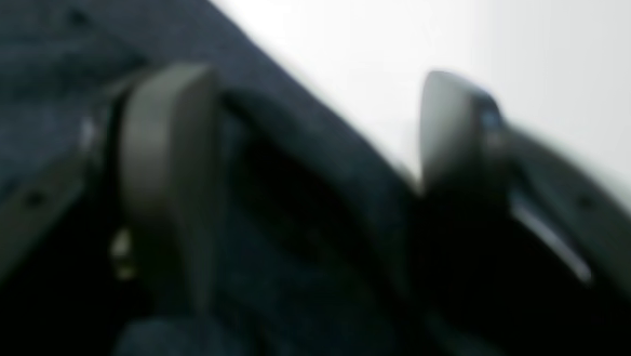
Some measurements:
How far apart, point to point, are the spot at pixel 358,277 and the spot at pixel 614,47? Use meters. Around 0.072 m.
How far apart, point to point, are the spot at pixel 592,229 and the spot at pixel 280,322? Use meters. Around 0.059 m.
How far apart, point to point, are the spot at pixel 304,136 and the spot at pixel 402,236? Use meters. Around 0.027 m.
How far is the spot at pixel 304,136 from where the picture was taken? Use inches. Around 4.5 in.
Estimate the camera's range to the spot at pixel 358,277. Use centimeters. Around 11.1 cm.
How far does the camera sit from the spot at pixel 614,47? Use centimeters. Around 12.2 cm.
